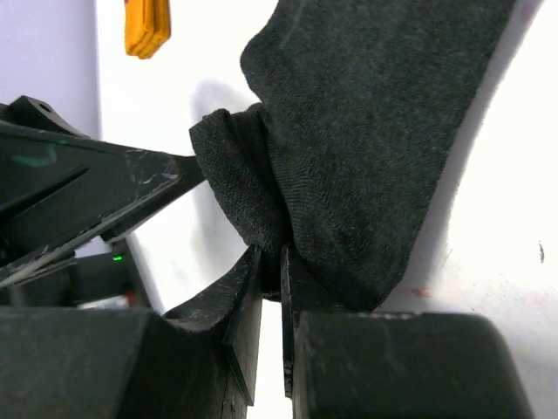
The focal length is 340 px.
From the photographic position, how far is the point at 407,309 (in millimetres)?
108

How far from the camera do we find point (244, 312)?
0.08 m

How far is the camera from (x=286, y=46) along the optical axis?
13.5 cm

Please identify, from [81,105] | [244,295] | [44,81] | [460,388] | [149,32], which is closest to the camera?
[460,388]

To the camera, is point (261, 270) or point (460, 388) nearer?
point (460, 388)

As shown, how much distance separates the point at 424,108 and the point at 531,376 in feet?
0.23

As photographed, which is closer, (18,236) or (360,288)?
(360,288)

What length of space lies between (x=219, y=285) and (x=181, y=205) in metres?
0.20

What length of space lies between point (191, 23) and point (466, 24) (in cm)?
18.7

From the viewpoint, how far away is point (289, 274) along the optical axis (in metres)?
0.10

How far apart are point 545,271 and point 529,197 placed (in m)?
0.02

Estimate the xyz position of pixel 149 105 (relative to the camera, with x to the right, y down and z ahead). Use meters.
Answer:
(-0.129, -0.097, 0.322)

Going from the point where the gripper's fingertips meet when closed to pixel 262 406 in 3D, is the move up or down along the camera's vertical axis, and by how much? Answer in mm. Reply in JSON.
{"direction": "down", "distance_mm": 94}

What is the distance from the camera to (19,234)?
0.14 m

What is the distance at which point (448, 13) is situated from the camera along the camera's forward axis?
0.09 meters

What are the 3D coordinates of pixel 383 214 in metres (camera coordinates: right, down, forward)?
(0.031, 0.002, 0.108)

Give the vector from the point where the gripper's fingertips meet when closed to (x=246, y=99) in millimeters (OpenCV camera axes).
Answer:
(-15, -73, 23)

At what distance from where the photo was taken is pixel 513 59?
2.97 inches

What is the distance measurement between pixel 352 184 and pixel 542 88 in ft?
0.19

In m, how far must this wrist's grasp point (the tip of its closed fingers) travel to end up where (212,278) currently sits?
0.11

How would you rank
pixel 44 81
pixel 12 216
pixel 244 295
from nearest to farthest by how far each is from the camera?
pixel 244 295
pixel 12 216
pixel 44 81

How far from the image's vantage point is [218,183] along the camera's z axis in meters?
0.15

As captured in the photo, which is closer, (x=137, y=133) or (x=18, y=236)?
(x=18, y=236)

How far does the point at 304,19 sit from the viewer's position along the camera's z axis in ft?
0.42

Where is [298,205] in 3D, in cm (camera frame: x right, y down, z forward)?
(0.5, -0.1, 12.6)

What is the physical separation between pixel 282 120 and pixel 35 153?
0.333 feet

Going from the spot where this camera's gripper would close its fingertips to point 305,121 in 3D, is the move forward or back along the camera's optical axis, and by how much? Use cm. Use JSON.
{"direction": "back", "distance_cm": 2.1}
